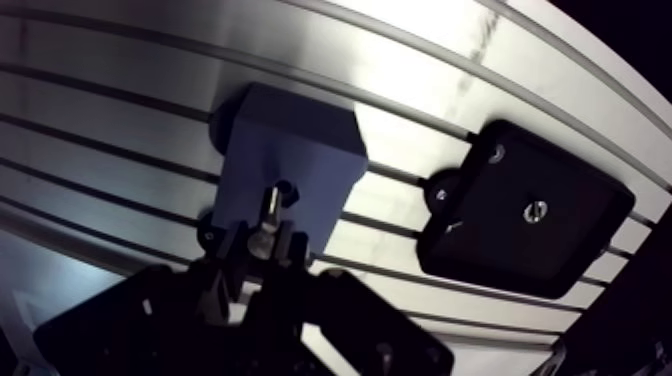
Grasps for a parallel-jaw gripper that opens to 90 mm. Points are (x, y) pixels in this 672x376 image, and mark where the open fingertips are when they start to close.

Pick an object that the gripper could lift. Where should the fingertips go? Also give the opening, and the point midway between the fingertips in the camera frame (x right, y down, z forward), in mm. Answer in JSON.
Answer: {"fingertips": [[571, 175], [595, 151]], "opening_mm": 32, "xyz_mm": [225, -31, 289]}

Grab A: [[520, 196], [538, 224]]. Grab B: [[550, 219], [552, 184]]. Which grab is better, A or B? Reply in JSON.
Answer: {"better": "A", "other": "slips"}

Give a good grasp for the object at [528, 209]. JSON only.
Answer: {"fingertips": [[532, 224], [535, 188]]}

